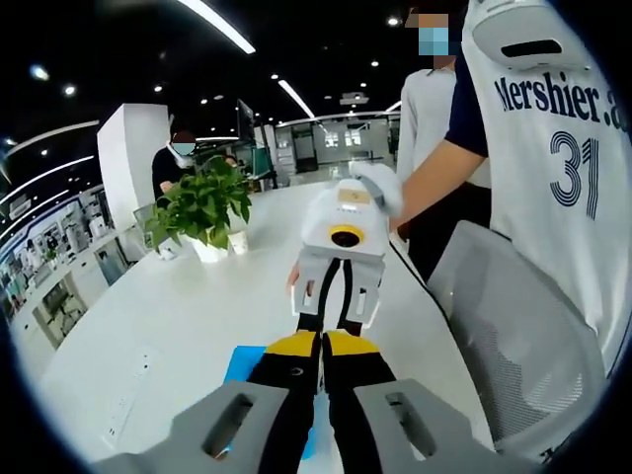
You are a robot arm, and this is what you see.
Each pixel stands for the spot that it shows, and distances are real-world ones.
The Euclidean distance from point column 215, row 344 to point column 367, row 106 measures 622 cm.
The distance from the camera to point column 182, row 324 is 38 cm.
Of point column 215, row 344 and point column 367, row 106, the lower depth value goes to point column 215, row 344.
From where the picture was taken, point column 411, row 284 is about 42 cm away.
